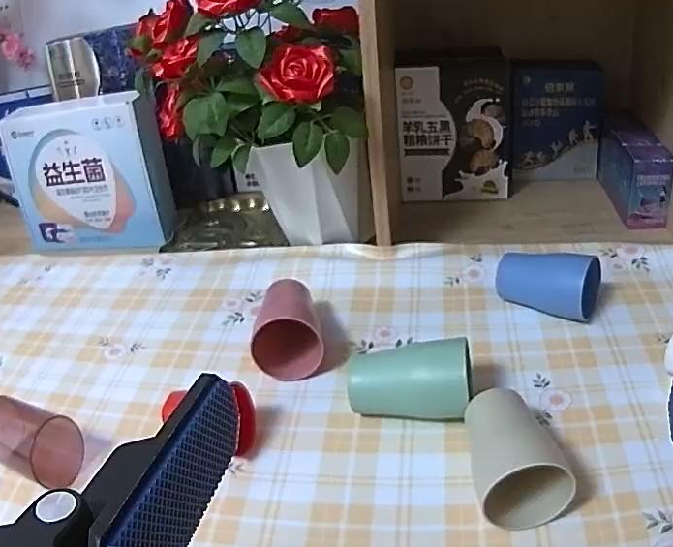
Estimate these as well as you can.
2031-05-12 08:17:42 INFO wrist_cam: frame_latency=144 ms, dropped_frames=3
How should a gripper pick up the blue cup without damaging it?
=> Close the jaws gently across the sides of the cup and lift slowly, without squeezing hard enough to bend it.
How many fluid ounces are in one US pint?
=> 16 US fluid ounces
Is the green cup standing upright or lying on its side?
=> The green cup is lying on its side.
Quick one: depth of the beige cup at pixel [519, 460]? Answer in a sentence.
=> That's 0.388 meters.
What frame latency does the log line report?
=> 144 ms
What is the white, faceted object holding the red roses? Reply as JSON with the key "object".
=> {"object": "vase"}
